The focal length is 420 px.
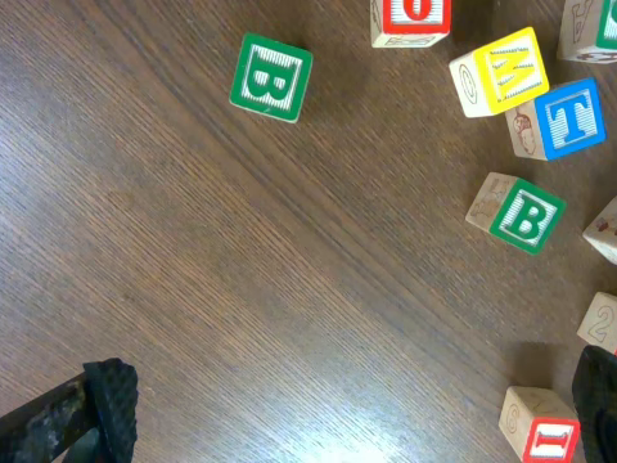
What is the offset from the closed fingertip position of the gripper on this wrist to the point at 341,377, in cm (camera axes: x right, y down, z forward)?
(1.3, 5.3, 15.3)

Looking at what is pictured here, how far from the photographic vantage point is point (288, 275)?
0.767 ft

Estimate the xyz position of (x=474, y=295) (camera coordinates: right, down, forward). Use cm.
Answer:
(9.8, 3.7, 23.7)

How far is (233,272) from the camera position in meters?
0.233

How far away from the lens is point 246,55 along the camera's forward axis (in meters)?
0.179

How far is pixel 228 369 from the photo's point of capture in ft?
0.808

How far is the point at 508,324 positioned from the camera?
24.1 cm

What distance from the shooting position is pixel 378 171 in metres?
0.221

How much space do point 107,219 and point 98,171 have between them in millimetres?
25

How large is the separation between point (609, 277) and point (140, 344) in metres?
0.277

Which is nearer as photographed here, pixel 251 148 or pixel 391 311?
pixel 251 148

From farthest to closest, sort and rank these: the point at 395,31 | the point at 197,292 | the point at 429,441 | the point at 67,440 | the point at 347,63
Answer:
1. the point at 429,441
2. the point at 197,292
3. the point at 347,63
4. the point at 395,31
5. the point at 67,440

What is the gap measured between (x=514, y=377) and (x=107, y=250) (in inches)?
9.81

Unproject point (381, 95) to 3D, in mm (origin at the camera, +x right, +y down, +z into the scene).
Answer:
(38, -70, 212)

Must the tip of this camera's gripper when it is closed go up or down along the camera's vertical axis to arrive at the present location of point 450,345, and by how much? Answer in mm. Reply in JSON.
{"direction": "down", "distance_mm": 34}

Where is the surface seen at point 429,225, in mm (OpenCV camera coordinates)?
(68, -3, 227)

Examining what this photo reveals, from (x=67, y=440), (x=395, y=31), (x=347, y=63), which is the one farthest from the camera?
(x=347, y=63)

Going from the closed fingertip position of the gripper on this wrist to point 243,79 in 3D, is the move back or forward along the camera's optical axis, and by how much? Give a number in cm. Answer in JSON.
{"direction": "forward", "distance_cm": 8.6}

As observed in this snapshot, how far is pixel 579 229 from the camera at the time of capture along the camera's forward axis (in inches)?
8.98

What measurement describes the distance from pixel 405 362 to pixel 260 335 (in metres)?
0.088

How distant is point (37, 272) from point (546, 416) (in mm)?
290

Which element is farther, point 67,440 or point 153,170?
point 153,170

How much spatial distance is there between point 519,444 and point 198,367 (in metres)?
0.192

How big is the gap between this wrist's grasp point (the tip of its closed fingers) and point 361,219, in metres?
0.139

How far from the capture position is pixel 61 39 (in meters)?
0.206

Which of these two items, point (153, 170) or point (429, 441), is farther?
point (429, 441)

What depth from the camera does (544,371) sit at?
24.8 centimetres
